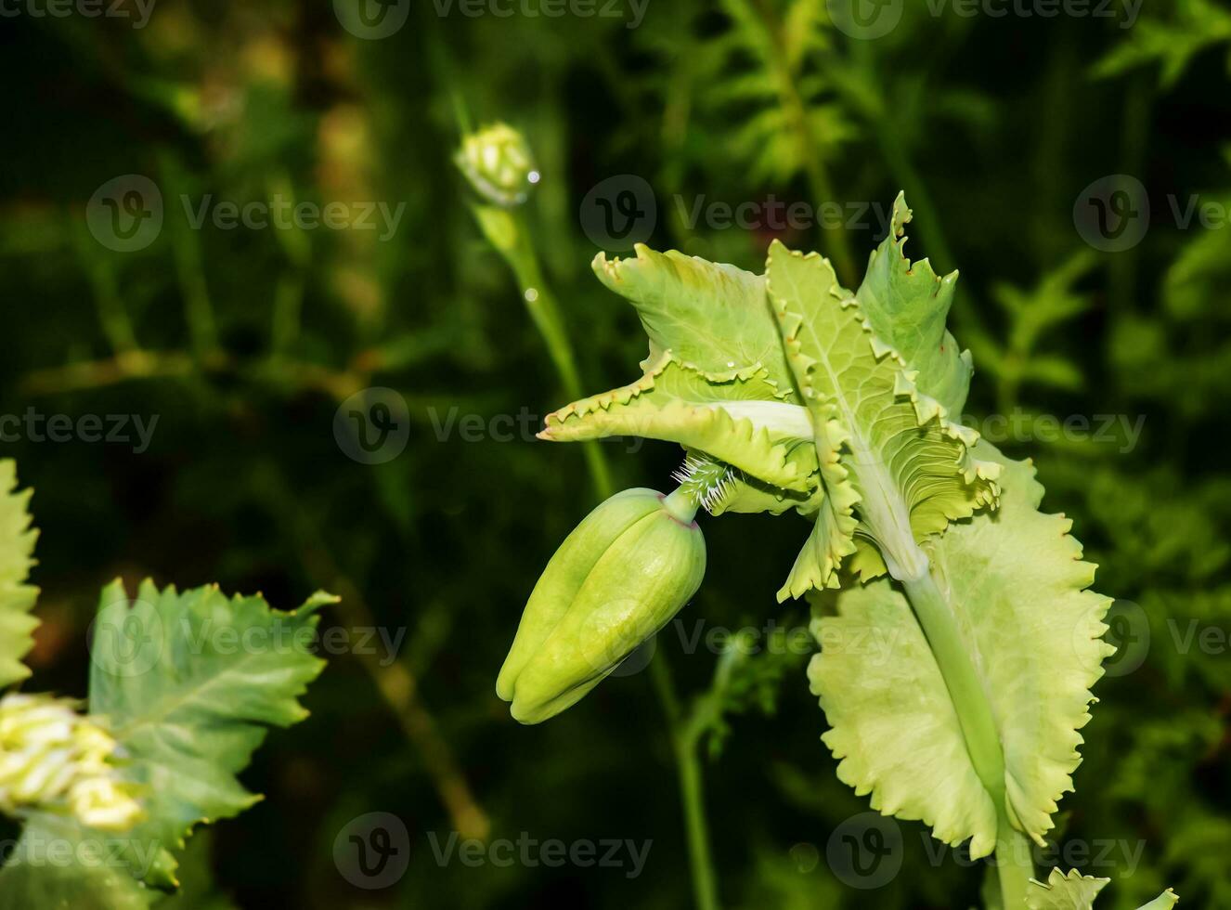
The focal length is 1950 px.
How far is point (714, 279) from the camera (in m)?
0.187
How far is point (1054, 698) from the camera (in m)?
0.194
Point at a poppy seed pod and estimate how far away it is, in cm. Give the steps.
Position in the image: (602, 599)
Edge pixels: (511, 709), (686, 498)
Size in pixels = √((686 - 511)² + (709 - 498)²) = 274 px
True size ≈ 2.7 cm
Depth = focal length · true size / size in pixels = 1950 · 2.7 / 274 = 19.2 cm
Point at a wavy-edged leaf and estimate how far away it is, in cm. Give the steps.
Position in the image: (1012, 664)
Edge pixels: (905, 815), (1042, 487)
Size in pixels = √((1042 - 905)² + (815 - 487)²) = 355 px
True size ≈ 3.6 cm
Depth = focal length · true size / size in pixels = 1950 · 3.6 / 355 = 19.8 cm
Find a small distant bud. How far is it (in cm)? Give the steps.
Position in the image: (498, 164)
Edge pixels: (472, 133), (524, 201)
Size in pixels = √((524 - 472)² + (201 - 133)²) = 86 px
True size ≈ 1.1 cm
Depth = focal length · true size / size in pixels = 1950 · 1.1 / 86 = 24.9 cm
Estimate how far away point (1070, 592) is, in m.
0.194
